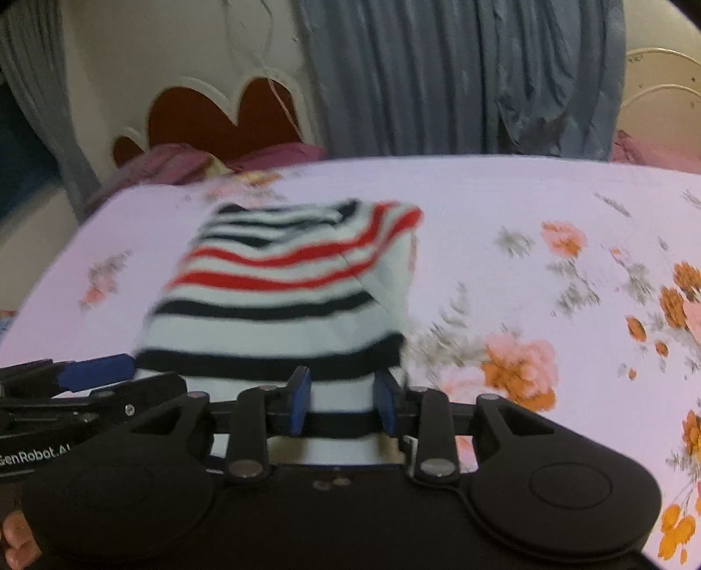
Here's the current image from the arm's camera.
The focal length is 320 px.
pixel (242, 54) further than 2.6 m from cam no
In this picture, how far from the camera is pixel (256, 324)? approx. 0.22 m
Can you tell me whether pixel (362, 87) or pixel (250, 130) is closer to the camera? pixel (362, 87)
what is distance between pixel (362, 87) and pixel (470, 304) approx. 1.33 m
